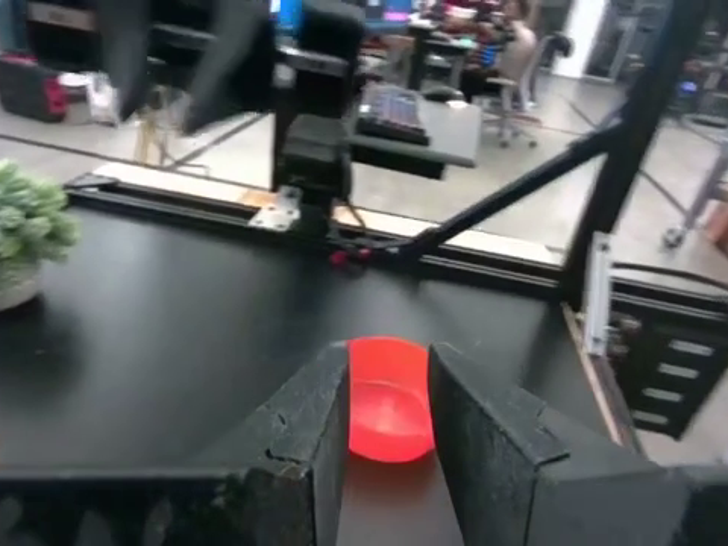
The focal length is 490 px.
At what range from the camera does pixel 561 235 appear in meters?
2.877

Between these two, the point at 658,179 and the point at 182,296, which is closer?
the point at 182,296

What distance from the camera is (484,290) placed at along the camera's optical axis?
68.9 cm

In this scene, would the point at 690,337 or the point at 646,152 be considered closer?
the point at 646,152

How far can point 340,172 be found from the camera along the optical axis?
62.5cm

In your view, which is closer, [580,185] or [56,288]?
[56,288]

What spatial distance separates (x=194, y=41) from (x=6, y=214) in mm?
290

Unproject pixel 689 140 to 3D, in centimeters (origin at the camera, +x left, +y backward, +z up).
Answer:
(-336.7, -518.9, 137.4)

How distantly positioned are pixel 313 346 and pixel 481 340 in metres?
0.201

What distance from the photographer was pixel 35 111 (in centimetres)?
365.8

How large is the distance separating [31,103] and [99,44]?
4348 millimetres

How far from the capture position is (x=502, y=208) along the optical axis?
660 millimetres

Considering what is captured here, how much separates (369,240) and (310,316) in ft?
0.663

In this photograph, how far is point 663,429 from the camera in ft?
2.522

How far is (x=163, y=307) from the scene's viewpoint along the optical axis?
53.7cm

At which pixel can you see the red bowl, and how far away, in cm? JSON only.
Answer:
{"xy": [385, 398], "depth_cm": 46.3}

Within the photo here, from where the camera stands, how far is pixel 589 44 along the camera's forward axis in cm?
471.2

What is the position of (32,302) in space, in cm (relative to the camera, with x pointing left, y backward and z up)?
(35.4, -50.7, -3.2)
